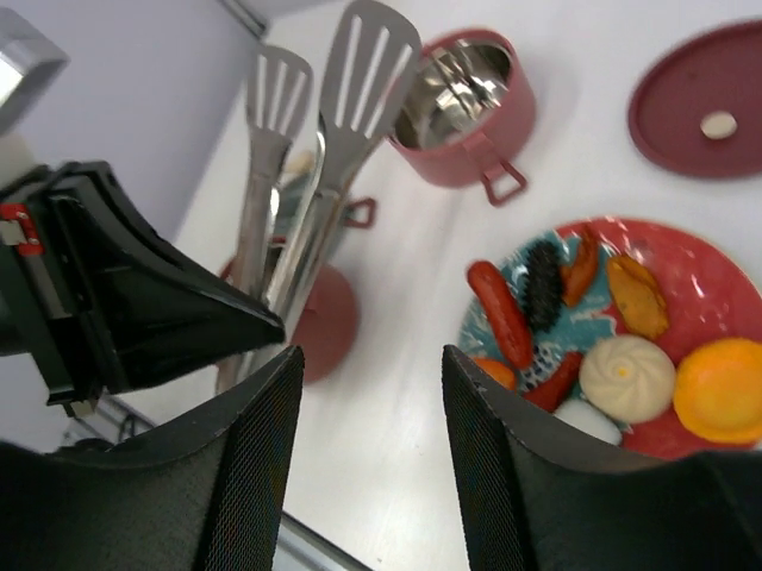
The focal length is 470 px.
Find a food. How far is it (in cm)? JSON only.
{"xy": [625, 374], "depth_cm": 30.3}
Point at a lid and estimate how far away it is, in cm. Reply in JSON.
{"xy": [694, 119], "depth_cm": 37.5}
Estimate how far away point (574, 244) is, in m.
0.376
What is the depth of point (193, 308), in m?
0.220
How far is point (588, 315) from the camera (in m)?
0.362
